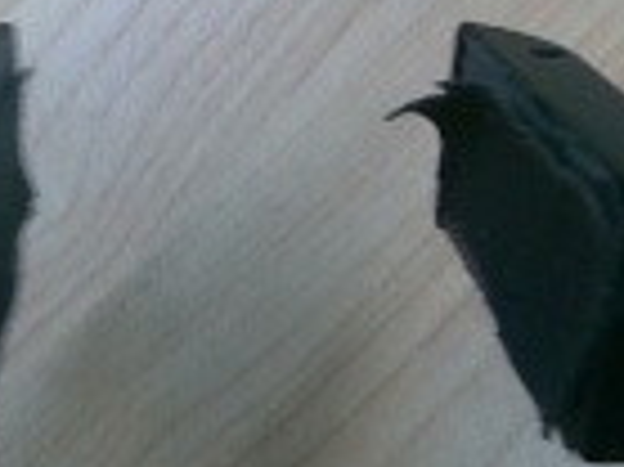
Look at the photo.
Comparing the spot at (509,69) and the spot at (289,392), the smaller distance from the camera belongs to the spot at (509,69).
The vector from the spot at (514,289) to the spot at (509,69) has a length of 2 cm.
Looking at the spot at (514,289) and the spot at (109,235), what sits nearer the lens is the spot at (514,289).
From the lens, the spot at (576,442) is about 9 cm away.
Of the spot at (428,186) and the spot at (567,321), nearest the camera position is the spot at (567,321).
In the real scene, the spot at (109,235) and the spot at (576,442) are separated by 7 cm, point to point.
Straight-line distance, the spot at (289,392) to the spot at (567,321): 5 cm.
